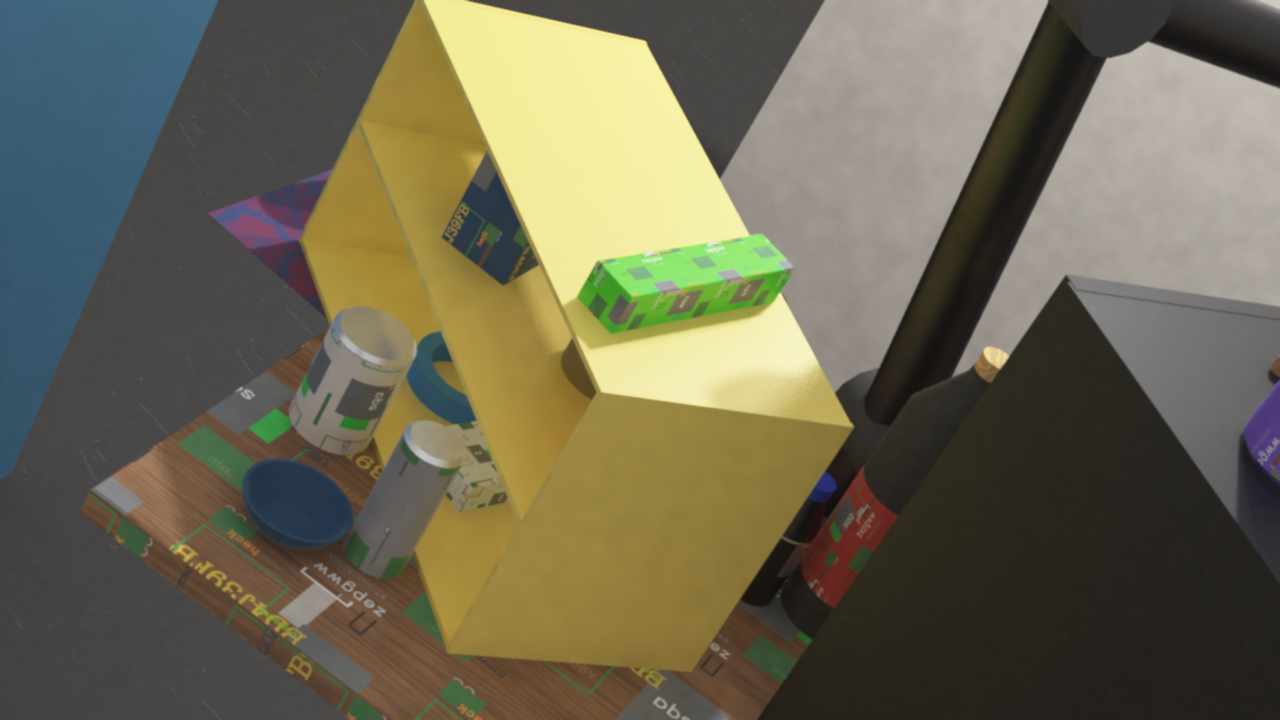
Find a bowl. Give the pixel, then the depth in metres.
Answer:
[295, 504], 2.146 metres

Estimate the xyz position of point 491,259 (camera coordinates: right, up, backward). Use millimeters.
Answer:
(-127, 86, -2260)

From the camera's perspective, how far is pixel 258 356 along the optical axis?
132.41 inches

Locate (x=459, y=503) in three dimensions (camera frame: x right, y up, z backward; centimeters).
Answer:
(-15.2, -12.1, -223.1)

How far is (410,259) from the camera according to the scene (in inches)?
98.13

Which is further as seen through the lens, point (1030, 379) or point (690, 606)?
point (690, 606)

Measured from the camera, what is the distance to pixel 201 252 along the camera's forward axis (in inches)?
136.93

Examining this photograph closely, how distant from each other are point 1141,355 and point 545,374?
1.742 ft

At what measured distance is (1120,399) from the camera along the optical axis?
186.8 cm

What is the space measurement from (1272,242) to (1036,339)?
149.6 centimetres

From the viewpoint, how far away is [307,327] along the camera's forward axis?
3458mm

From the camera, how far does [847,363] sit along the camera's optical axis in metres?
3.663

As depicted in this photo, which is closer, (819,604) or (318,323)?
(819,604)

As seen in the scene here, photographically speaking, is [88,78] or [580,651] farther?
[88,78]

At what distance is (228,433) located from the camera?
2.184 meters

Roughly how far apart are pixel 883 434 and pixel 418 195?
0.462 metres

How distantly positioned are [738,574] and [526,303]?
0.305 meters

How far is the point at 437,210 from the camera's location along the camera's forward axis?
2308 mm
